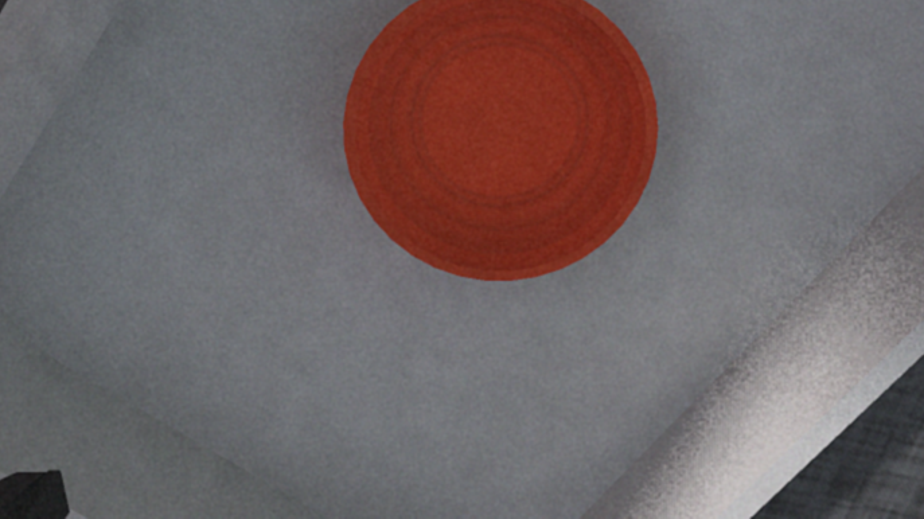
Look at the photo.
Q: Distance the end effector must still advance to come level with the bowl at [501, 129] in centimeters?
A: I'd say 15.2 centimetres.
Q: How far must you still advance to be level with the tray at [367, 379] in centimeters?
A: About 15.5 centimetres along the axis.
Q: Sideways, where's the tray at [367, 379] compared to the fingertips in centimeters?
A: From here, 4.1 centimetres to the left.
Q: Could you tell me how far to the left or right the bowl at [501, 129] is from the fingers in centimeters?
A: Just about 0.1 centimetres to the right.
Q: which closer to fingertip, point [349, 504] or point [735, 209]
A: Point [735, 209] is nearest.
